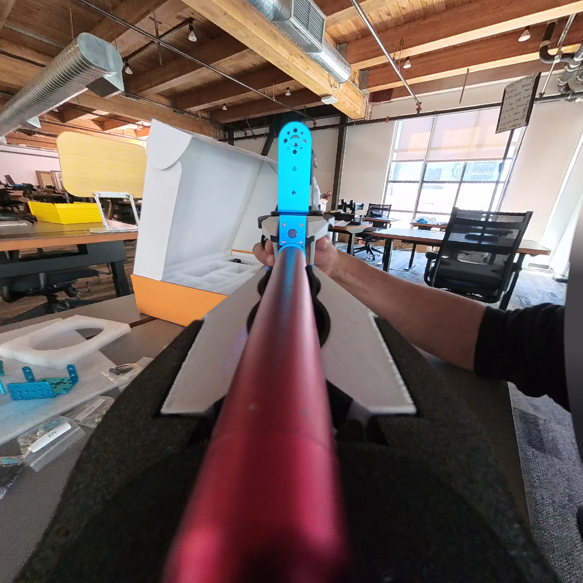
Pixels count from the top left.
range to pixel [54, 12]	362 cm
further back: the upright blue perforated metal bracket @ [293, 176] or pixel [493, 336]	pixel [493, 336]
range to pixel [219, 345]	8 cm
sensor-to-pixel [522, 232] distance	160 cm
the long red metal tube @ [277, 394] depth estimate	6 cm
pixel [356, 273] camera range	40 cm
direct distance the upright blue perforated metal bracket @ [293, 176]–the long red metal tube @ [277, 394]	18 cm
